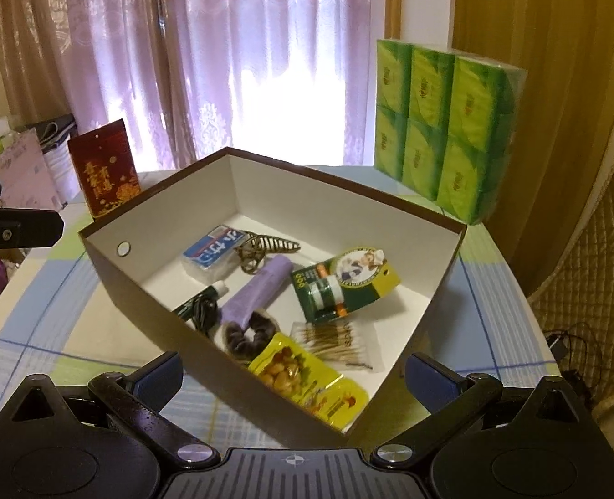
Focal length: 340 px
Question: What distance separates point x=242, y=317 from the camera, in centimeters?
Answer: About 35.8 cm.

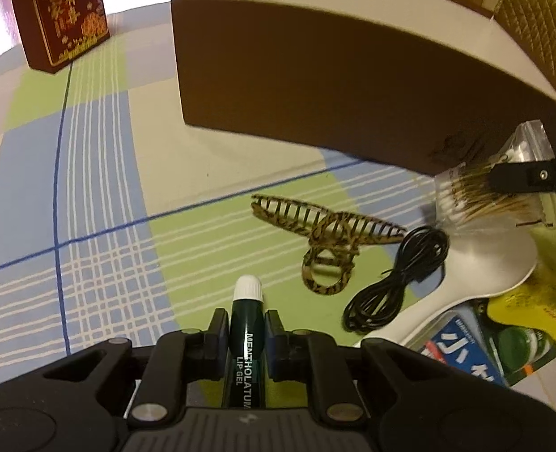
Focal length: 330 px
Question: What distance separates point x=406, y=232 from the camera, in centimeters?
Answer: About 23.5 cm.

